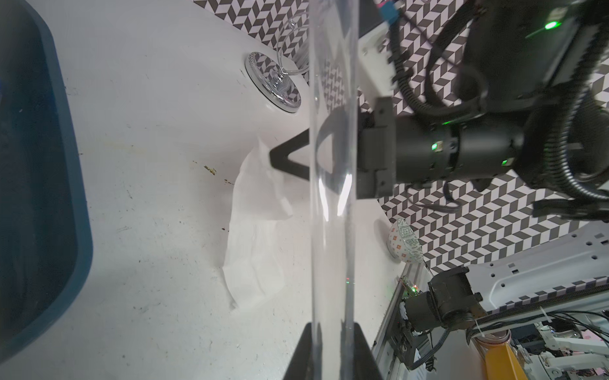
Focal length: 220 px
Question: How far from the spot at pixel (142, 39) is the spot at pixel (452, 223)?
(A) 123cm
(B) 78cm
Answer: B

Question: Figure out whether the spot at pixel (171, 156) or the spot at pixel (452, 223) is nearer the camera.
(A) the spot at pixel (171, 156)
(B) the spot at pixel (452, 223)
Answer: A

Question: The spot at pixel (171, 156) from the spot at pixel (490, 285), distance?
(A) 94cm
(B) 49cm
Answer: B

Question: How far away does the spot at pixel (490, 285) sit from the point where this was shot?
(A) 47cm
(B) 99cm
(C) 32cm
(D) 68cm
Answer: C

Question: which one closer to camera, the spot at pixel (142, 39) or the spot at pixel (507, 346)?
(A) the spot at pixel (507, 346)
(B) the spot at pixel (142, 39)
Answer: B

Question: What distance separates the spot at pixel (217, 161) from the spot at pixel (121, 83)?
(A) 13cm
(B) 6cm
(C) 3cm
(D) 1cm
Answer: A

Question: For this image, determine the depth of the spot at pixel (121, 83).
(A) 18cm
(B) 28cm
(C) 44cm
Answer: B

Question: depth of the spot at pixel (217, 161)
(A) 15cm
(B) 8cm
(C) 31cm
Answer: C

